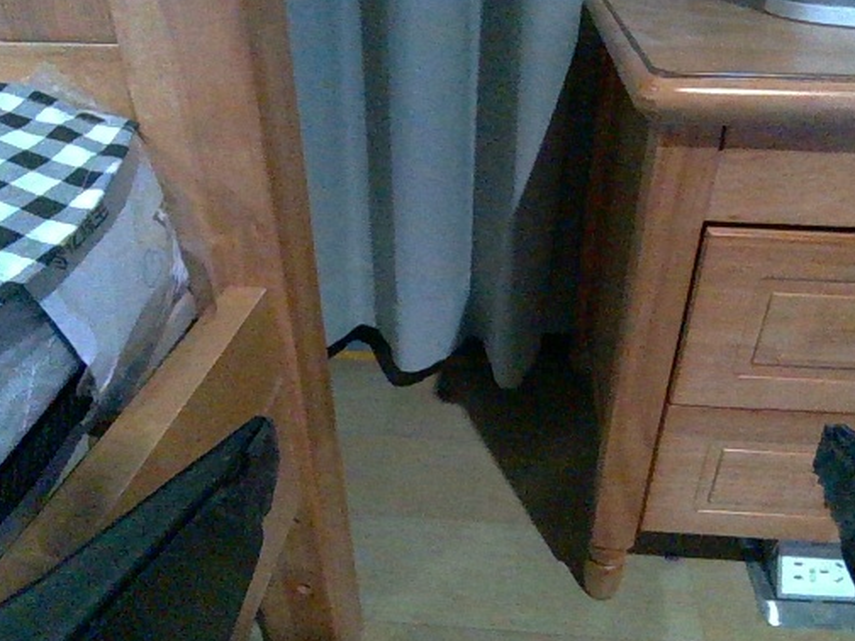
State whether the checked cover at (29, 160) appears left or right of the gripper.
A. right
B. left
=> B
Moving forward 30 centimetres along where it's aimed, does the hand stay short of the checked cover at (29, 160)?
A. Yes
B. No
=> B
